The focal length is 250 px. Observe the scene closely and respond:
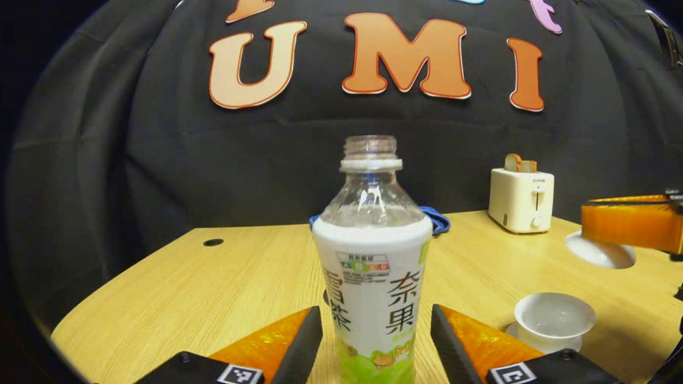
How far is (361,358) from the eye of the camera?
124 mm

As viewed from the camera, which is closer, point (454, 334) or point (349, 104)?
point (454, 334)

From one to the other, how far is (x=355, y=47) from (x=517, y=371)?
0.70 m

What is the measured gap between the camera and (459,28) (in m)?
0.51

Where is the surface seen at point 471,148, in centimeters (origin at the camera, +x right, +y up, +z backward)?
(35.2, 14.1, -60.3)

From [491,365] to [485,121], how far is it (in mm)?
690

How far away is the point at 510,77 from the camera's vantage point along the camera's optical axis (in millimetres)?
539

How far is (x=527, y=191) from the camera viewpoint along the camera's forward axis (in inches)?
17.64

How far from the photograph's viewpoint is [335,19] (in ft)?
1.77

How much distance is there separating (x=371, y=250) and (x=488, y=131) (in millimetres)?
668

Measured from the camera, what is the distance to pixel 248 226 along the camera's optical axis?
0.66 m

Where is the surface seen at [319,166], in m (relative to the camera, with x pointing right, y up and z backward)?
(-0.057, 0.072, -0.612)

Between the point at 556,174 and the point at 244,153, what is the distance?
3.011ft

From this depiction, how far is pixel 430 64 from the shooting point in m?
0.54

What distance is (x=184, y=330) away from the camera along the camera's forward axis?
23.3cm

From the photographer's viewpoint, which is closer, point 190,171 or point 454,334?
point 454,334

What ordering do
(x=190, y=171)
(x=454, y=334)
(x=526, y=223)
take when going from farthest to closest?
(x=190, y=171)
(x=526, y=223)
(x=454, y=334)

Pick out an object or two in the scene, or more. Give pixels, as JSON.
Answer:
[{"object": "uncapped clear bottle", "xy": [373, 271]}, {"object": "wooden table", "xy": [243, 286]}, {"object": "white teacup", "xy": [553, 316]}]
